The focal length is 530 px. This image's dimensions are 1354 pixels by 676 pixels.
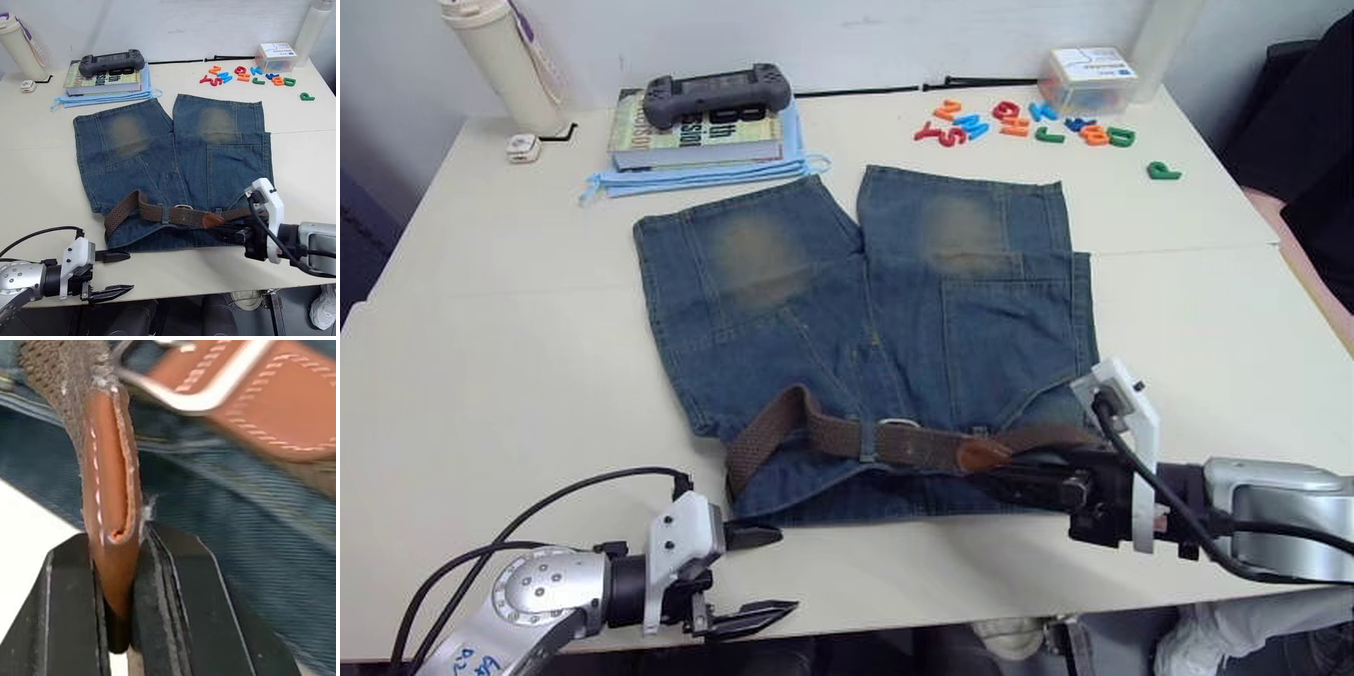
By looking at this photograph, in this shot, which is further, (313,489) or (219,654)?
(313,489)

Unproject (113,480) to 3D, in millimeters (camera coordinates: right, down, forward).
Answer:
(-8, -4, 73)

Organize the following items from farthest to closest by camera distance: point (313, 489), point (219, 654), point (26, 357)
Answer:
point (26, 357)
point (313, 489)
point (219, 654)

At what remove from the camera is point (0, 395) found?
0.191m

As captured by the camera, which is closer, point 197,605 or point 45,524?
point 197,605

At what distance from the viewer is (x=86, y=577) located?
0.072 meters

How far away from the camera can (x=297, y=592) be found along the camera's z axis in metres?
0.134

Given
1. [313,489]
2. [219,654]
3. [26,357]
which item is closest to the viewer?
[219,654]

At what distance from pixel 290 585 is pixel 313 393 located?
48mm

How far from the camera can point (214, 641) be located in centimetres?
6.6

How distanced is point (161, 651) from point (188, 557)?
0.017m

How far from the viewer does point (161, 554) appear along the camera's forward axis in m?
0.079

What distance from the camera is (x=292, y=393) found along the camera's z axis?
0.140 meters

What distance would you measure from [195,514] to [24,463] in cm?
9.4

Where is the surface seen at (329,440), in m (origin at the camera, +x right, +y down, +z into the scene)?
(0.038, -0.016, 0.133)

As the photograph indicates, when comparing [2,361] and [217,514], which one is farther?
[2,361]

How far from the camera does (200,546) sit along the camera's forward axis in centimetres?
8.1

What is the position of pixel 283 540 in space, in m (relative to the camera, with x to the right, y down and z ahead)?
(0.028, 0.008, 0.136)

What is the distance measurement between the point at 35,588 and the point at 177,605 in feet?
0.064

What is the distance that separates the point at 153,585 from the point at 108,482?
0.050 feet

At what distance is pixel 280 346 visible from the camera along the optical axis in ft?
0.482

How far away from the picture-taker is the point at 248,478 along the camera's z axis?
0.470 ft

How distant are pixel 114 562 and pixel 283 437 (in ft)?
0.258
